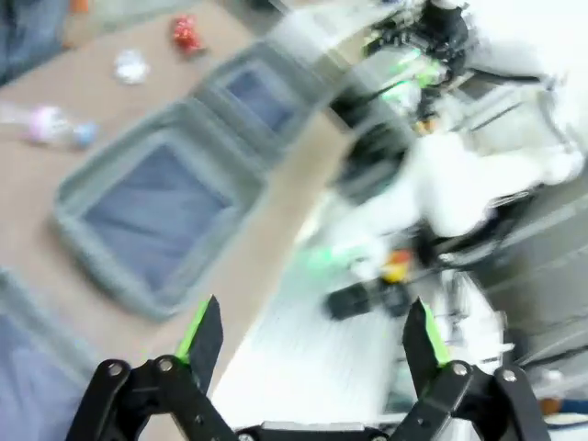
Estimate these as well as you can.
- Give me the depth of the spot at <174, 385>.
Options: 1.9 centimetres | 4.1 centimetres | 9.1 centimetres
- 9.1 centimetres
- Of the spot at <106, 310> and the spot at <150, 95>, which has the smaller depth?
Options: the spot at <150, 95> | the spot at <106, 310>
- the spot at <106, 310>
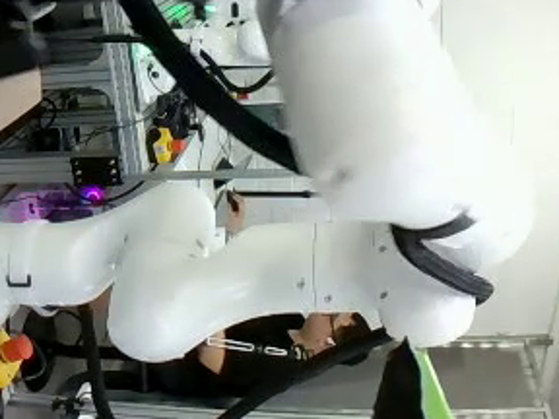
- Give me the depth of the spot at <558, 204>.
Options: 314.7 centimetres | 67.8 centimetres | 188.7 centimetres | 113.1 centimetres
- 314.7 centimetres
- Of the spot at <542, 165> and the spot at <127, 99>, which has the smaller depth?
Options: the spot at <542, 165> | the spot at <127, 99>
- the spot at <127, 99>
